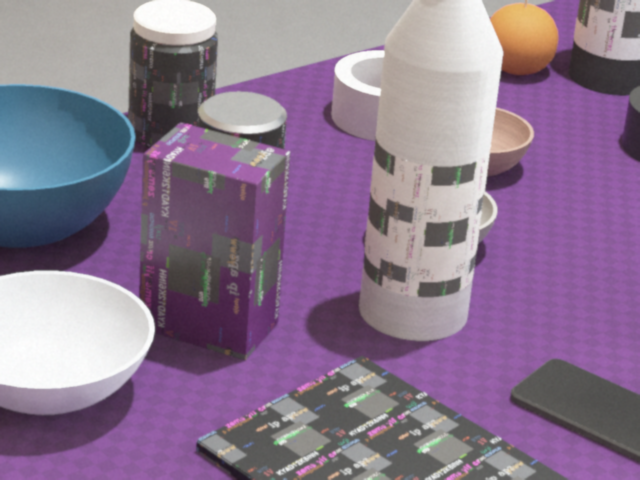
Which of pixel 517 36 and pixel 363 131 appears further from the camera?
pixel 517 36

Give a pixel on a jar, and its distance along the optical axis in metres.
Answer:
(170,67), 1.635 metres

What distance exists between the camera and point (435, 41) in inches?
51.98

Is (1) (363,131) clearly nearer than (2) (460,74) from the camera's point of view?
No

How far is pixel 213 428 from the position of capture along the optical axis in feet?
4.31

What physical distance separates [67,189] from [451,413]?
0.36 metres

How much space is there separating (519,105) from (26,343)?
2.145ft

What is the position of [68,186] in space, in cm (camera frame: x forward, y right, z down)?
(144.1, -19.9, -4.2)

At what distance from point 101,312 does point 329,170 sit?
36.3 centimetres

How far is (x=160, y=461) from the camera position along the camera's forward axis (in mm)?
1275

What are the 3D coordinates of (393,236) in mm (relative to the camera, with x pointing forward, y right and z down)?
(1398, 56, -3)

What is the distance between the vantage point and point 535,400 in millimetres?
1360

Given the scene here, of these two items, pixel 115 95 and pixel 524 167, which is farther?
pixel 115 95

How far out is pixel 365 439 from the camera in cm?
129.9

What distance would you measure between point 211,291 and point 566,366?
0.28m

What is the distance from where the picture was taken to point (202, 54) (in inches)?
64.60

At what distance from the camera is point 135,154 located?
167.5cm

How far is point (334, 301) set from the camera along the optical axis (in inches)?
58.15
